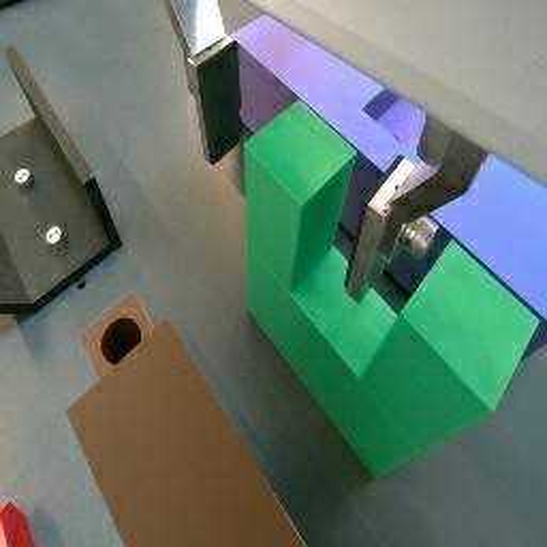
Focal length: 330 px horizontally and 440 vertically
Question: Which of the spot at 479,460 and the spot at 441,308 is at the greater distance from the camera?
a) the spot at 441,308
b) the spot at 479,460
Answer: b) the spot at 479,460

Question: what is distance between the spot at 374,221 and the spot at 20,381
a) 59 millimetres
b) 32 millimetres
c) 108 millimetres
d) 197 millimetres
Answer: d) 197 millimetres

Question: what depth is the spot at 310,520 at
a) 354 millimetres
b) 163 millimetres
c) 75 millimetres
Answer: b) 163 millimetres

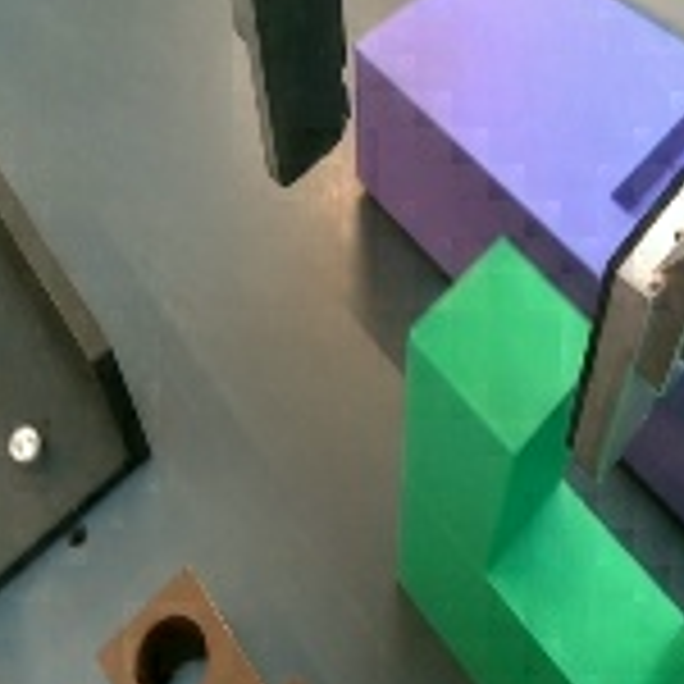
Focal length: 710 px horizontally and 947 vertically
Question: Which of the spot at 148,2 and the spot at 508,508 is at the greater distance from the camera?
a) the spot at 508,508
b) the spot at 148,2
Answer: b) the spot at 148,2

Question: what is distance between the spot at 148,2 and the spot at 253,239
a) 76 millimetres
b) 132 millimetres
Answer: b) 132 millimetres

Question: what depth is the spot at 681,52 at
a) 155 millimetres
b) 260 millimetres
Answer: b) 260 millimetres

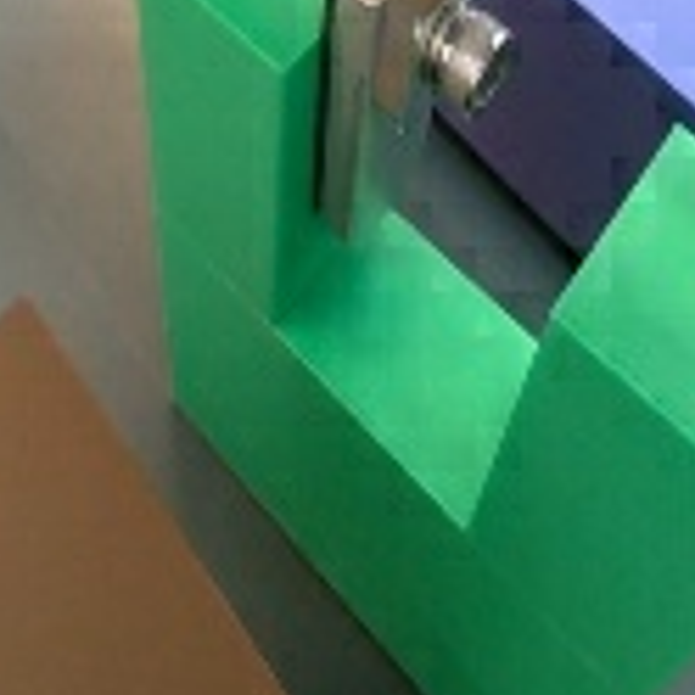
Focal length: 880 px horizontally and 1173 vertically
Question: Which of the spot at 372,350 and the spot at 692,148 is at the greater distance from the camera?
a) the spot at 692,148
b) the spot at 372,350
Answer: b) the spot at 372,350

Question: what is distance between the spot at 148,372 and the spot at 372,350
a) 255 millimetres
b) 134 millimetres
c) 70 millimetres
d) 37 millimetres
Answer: c) 70 millimetres

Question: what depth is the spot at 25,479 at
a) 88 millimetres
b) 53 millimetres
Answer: a) 88 millimetres

